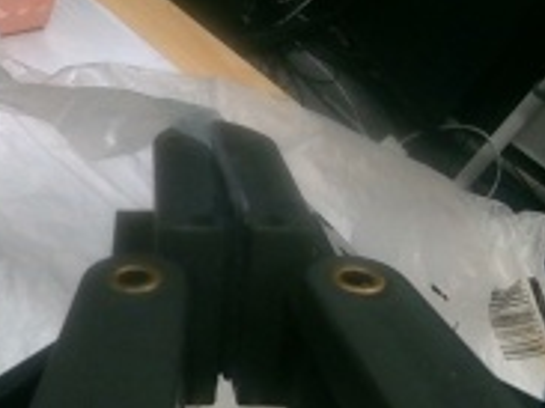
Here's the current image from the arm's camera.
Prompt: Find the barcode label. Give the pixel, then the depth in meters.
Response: (516, 320), 0.33 m

